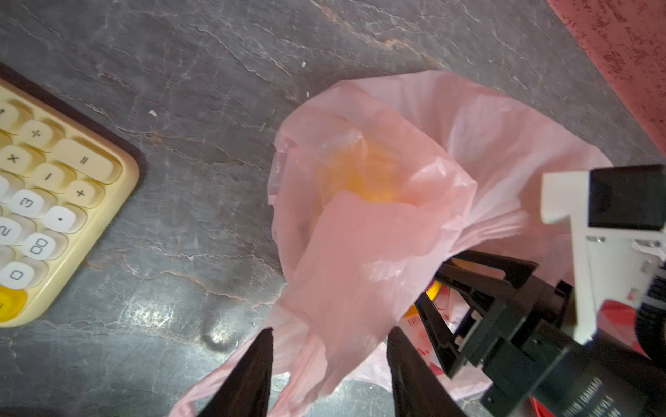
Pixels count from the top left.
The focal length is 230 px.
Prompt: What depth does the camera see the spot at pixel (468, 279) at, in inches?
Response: 5.9 inches

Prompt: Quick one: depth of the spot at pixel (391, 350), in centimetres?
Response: 8.3 centimetres

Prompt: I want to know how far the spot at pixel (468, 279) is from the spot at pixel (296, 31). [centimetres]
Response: 26.2 centimetres

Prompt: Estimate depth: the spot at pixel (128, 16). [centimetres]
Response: 19.1 centimetres

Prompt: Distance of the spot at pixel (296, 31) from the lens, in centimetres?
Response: 24.0 centimetres

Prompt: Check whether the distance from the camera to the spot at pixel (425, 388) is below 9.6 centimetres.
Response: Yes

